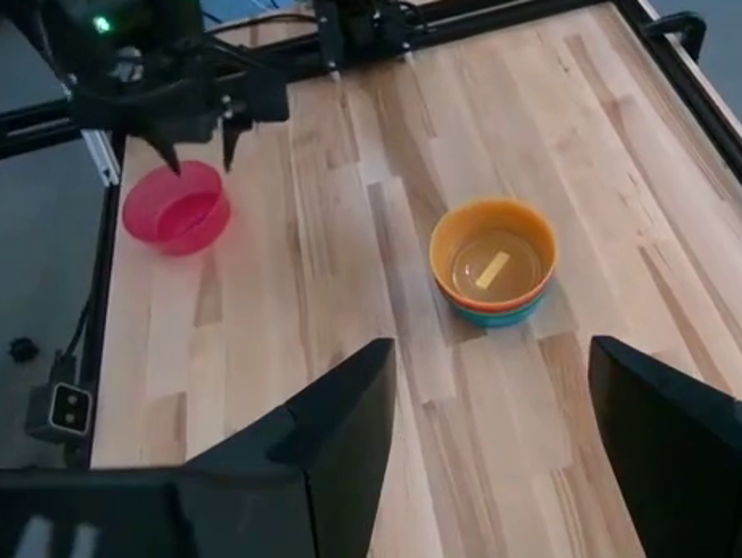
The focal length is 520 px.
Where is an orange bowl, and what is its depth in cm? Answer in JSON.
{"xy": [492, 242], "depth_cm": 56.5}
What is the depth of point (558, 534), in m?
0.43
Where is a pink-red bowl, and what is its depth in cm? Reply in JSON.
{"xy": [177, 205], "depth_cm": 65.9}
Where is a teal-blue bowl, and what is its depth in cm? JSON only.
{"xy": [484, 319], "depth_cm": 51.4}
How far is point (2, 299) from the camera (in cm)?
175.2
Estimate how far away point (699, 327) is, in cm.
50.6
